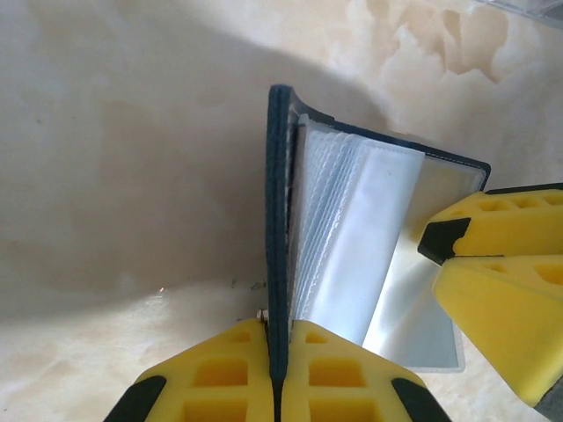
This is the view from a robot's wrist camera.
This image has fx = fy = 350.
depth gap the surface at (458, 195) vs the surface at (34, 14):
84 mm
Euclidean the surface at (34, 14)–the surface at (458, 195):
164 mm
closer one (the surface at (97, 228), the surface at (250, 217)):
the surface at (97, 228)
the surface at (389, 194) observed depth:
138 mm
